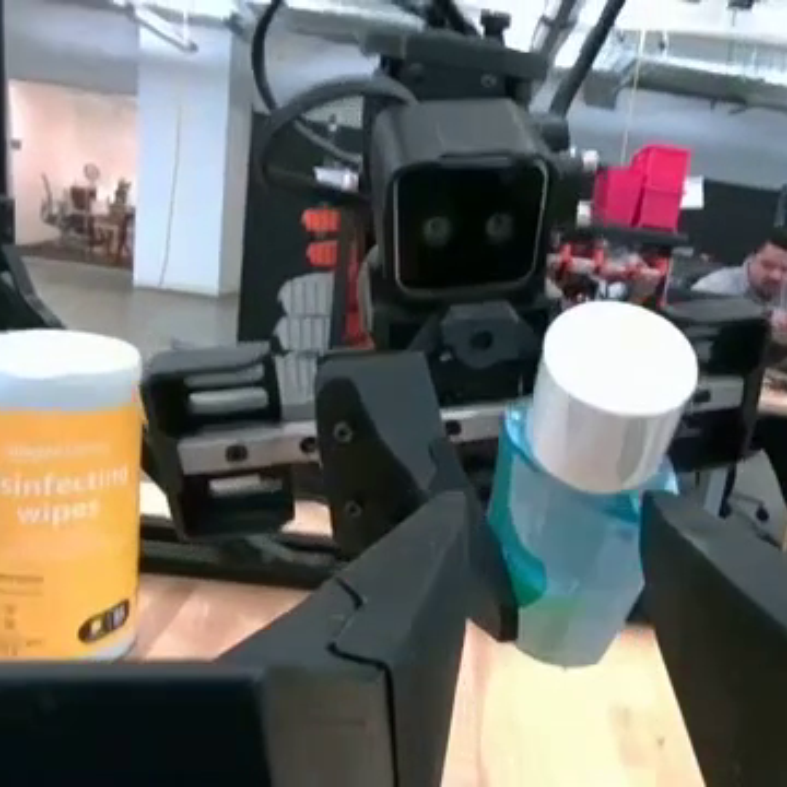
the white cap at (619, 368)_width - 2 centimetres
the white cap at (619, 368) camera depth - 10 centimetres
